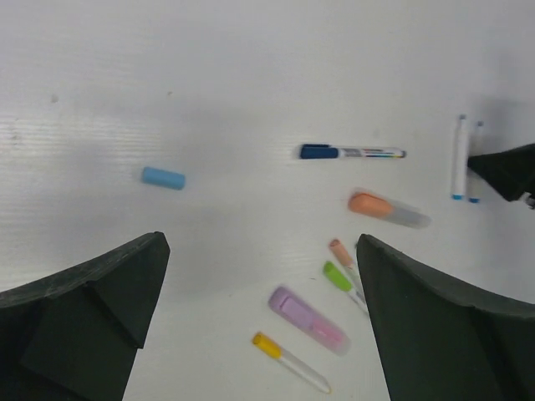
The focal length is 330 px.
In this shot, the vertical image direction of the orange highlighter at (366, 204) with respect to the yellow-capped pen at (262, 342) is up.
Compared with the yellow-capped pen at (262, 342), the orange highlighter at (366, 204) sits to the right in the photo.
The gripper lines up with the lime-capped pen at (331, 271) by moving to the right.
